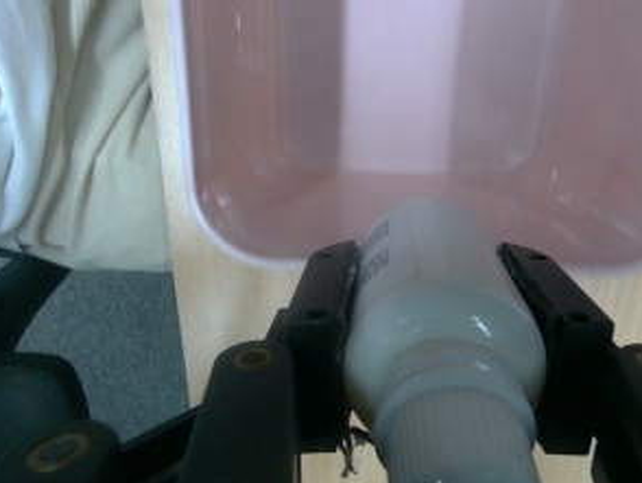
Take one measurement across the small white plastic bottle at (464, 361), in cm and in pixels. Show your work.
Actual size ≈ 3.2 cm
Edges: (346, 361), (544, 361)
Size in pixels = 544 − 346 = 198 px
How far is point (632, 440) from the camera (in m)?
0.07
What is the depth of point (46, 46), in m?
0.25
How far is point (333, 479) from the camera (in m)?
0.34
